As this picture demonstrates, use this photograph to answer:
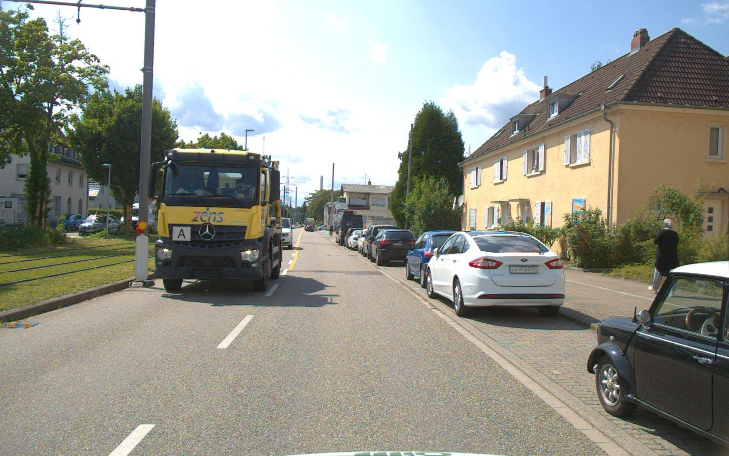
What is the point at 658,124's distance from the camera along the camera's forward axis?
24.5 m

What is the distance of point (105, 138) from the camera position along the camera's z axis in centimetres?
4553

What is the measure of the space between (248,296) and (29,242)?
19.4 meters

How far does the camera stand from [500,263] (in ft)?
33.4

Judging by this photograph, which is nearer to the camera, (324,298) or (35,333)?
(35,333)

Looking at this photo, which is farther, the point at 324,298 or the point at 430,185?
the point at 430,185

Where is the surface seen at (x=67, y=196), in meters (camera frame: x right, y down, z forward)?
(-32.36, -2.83, 65.37)

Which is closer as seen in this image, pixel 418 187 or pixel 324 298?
pixel 324 298

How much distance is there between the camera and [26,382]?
5988 mm

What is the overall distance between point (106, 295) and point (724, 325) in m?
12.1

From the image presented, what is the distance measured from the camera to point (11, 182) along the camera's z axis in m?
60.1

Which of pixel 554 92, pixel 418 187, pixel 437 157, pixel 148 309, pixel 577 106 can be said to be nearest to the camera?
pixel 148 309

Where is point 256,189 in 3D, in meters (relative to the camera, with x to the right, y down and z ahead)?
(-2.79, -0.83, 15.09)

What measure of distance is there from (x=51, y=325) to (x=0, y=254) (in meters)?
17.9

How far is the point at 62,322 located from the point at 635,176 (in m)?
21.6

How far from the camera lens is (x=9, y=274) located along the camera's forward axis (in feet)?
53.5

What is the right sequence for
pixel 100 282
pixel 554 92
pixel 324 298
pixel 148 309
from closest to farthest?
pixel 148 309 → pixel 324 298 → pixel 100 282 → pixel 554 92

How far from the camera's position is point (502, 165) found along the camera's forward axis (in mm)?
40203

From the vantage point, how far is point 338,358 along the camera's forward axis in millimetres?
7280

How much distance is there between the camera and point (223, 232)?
13.7 m

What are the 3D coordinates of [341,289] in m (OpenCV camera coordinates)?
(-0.72, 1.55, 15.36)

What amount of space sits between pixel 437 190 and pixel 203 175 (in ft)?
121

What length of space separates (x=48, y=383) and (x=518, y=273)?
23.0ft
